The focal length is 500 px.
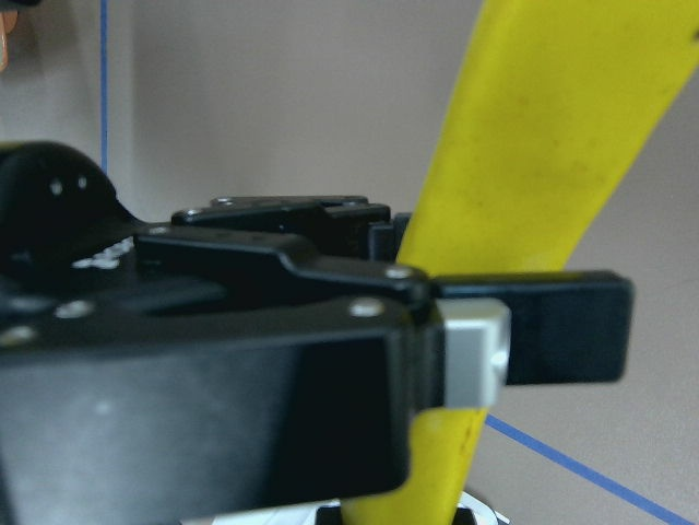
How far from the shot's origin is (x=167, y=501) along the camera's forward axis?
69 mm

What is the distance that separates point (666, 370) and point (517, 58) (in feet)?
1.021

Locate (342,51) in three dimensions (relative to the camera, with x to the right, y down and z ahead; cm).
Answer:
(-0.6, -15.6, 37.8)

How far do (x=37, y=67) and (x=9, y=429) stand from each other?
654 millimetres

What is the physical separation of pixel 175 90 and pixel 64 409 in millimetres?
468

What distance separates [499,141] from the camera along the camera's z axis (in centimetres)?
9.5

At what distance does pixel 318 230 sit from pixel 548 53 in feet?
0.240

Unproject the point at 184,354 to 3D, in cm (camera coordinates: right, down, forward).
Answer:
(-2.2, 1.2, 6.7)

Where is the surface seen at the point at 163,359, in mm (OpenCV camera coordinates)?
(-25, 13, 66)

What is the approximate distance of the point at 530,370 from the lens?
0.314 ft

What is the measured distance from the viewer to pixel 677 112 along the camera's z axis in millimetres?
281

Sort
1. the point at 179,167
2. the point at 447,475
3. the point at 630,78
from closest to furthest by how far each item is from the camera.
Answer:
the point at 630,78 → the point at 447,475 → the point at 179,167

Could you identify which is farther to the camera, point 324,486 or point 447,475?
point 447,475

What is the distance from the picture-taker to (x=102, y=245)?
0.119 metres

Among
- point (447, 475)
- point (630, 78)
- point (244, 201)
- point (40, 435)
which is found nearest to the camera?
point (40, 435)

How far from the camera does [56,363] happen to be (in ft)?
0.212

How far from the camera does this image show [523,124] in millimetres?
93

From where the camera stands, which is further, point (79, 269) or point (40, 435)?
point (79, 269)

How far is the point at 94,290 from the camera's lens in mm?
92

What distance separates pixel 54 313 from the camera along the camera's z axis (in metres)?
0.077

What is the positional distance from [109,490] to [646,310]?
33.4 centimetres
